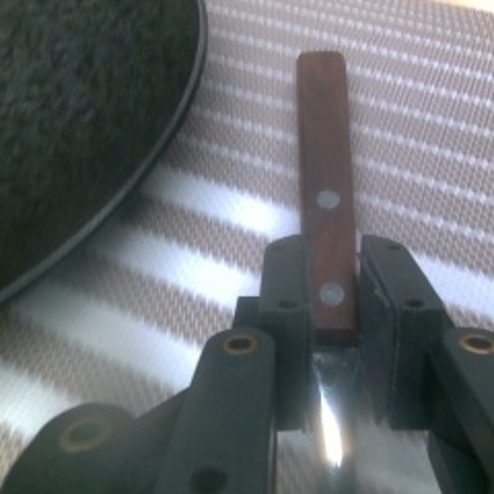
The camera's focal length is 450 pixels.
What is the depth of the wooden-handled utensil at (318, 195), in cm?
10.2
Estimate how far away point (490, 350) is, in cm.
6.5
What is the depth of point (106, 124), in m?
0.124
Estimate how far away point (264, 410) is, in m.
0.055
